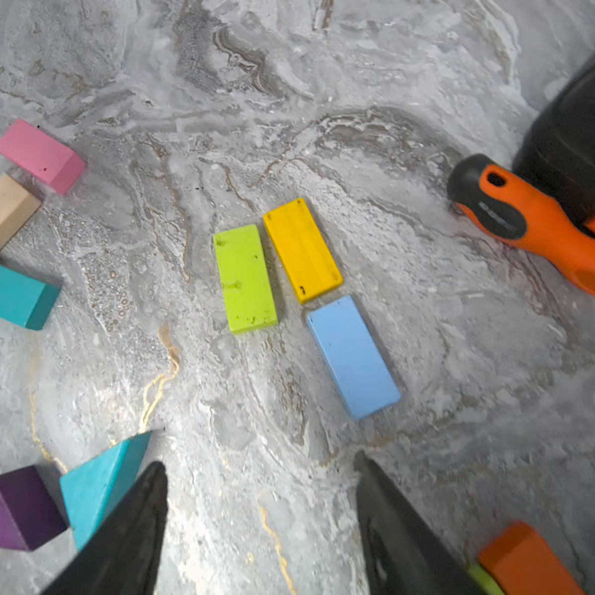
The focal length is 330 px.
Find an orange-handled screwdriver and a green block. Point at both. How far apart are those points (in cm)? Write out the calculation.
Orange-handled screwdriver: at (539, 226), depth ~ 18.7 cm
Green block: at (244, 278), depth ~ 20.5 cm
Difference across the image ~ 16.9 cm
Depth difference = 20.5 - 18.7 = 1.8 cm
Distance = sqrt(difference across the image**2 + depth difference**2) = sqrt(16.9**2 + 1.8**2) = 17.0 cm
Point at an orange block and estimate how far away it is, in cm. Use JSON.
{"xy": [524, 561], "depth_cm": 15.8}
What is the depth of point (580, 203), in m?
0.184
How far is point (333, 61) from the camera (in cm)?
25.9
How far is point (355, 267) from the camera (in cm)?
21.7
